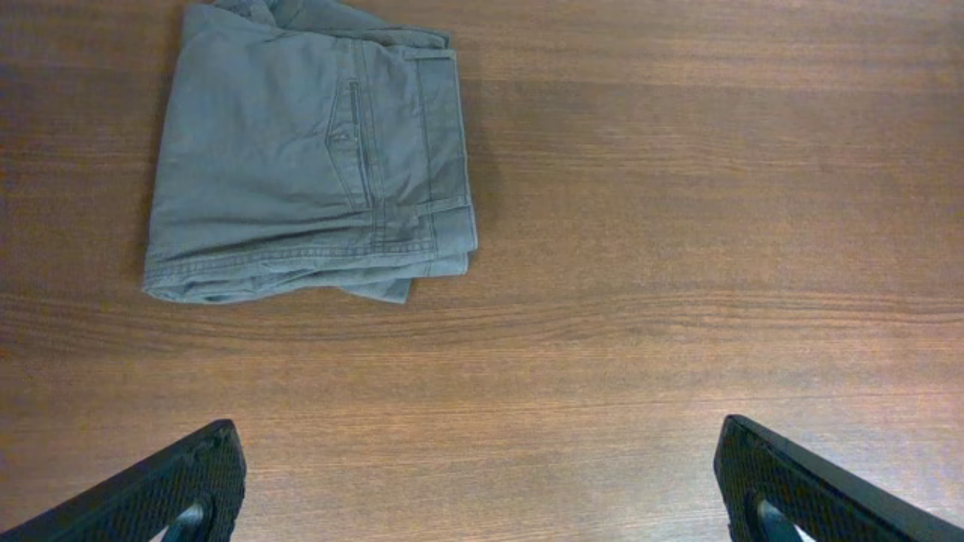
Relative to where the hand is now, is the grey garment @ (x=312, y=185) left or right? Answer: left
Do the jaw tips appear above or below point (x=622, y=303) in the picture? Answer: below
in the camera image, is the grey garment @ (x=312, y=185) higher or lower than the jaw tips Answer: higher
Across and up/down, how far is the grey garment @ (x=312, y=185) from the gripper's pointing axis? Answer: left 15.5 cm, down 5.2 cm
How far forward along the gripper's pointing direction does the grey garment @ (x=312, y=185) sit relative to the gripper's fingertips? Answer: 35.8 cm
